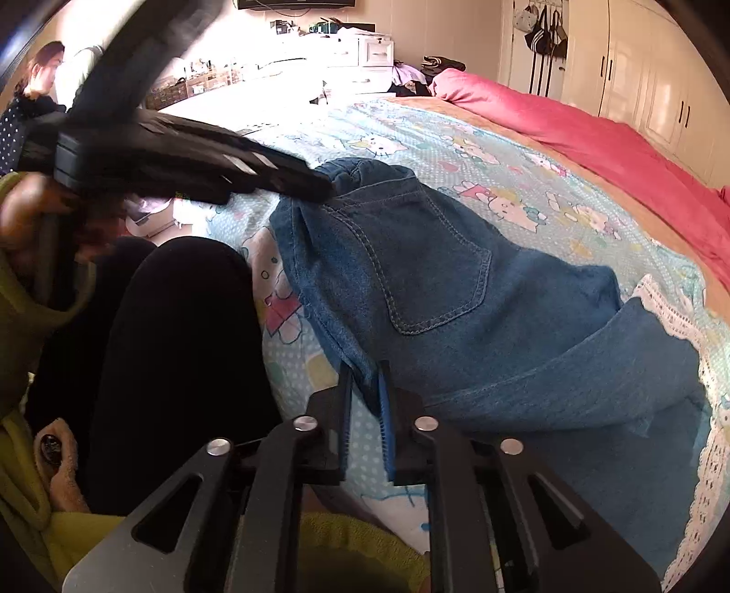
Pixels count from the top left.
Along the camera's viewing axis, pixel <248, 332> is 0.189 metres out.
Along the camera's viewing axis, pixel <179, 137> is 0.084 metres out.
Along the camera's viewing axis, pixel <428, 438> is 0.069 metres out.
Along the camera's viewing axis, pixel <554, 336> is 0.151 metres out.
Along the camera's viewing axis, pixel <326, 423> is 0.079 metres out.
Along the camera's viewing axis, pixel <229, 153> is 0.099 metres out.
